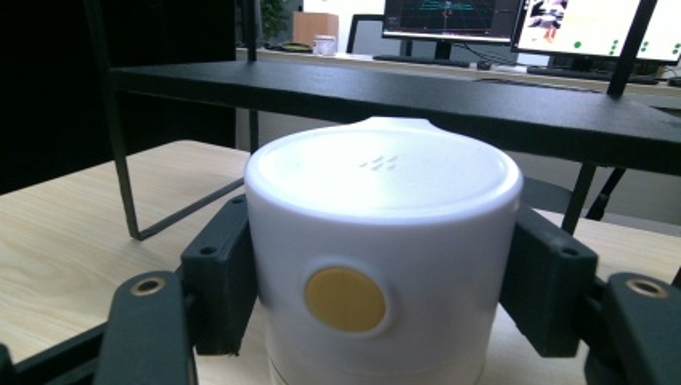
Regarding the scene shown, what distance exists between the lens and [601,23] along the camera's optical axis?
141.7cm

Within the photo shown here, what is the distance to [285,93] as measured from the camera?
27.1 cm

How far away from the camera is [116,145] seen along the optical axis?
367 mm

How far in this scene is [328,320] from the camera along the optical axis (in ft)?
0.225

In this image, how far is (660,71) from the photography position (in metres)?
1.404

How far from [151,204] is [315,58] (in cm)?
130.7

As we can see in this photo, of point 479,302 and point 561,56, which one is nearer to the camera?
point 479,302

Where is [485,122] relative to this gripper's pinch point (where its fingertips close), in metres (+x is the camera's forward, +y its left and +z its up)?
(0.111, -0.085, 0.051)

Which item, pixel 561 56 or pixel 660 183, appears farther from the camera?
pixel 561 56

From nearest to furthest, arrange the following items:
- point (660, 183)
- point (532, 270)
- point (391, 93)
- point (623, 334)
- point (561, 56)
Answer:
point (623, 334) < point (532, 270) < point (391, 93) < point (660, 183) < point (561, 56)

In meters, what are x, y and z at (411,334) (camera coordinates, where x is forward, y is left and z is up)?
(0.068, -0.014, -0.028)

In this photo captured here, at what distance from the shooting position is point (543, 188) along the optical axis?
111.4 centimetres

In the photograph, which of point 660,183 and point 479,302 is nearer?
point 479,302

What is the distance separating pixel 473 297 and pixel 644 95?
1.612 metres

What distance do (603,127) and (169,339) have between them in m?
0.253

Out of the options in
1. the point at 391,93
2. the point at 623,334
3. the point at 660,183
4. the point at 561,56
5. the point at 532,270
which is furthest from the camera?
the point at 561,56

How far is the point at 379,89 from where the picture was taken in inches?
11.98

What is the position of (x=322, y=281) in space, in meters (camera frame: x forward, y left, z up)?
(0.065, 0.003, -0.017)

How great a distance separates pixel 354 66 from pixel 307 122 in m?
0.351

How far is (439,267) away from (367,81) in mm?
312

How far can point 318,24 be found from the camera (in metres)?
3.593

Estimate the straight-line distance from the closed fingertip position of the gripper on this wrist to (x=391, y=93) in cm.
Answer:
19.6

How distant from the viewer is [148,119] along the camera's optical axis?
51.26 inches

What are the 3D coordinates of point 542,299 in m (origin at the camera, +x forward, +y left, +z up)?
(0.076, -0.044, -0.024)

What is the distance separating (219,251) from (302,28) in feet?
13.110

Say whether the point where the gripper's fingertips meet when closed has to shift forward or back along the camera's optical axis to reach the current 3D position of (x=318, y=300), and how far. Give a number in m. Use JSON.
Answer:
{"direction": "back", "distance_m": 0.045}

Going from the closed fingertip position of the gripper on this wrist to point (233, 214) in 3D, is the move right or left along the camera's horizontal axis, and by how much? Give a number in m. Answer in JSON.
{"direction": "left", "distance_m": 0.036}
